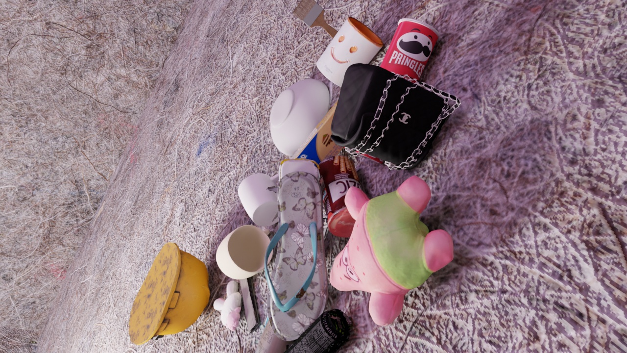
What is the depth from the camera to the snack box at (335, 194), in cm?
72.7
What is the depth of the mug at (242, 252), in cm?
91.8
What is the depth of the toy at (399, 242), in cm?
60.9
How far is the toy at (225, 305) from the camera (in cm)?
93.6
